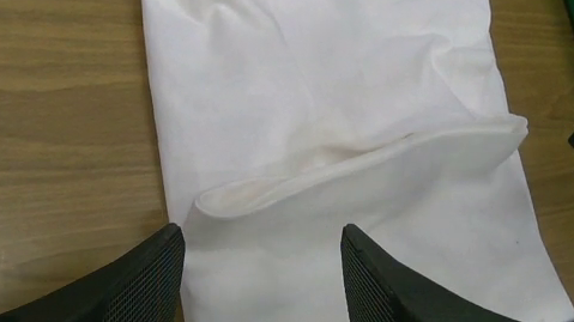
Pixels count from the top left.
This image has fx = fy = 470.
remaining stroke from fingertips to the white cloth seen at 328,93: 128mm.
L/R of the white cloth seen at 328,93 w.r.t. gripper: Right.
